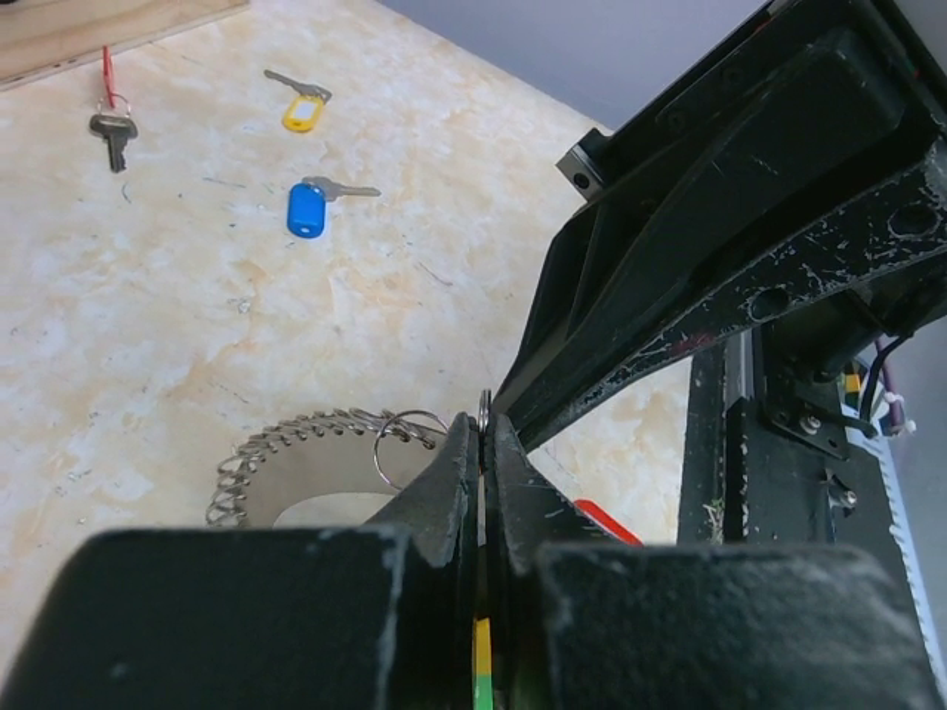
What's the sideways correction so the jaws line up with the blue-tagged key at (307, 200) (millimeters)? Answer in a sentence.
Seen from the wrist camera, the blue-tagged key at (307, 200) is offset from the fingertips by 113 millimeters left.
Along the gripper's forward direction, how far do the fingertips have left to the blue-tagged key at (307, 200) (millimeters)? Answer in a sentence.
The along-axis distance from the fingertips to the blue-tagged key at (307, 200) works out to 227 millimeters.
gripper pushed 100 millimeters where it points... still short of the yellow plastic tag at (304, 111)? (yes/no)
Yes
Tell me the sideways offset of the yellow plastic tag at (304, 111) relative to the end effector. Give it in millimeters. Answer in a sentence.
To be in line with the yellow plastic tag at (304, 111), the fingertips should slide 137 millimeters left.
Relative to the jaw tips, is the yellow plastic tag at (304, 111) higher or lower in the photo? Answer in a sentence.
The yellow plastic tag at (304, 111) is higher in the photo.
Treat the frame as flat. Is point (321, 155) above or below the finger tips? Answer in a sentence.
In the frame, point (321, 155) is above the finger tips.
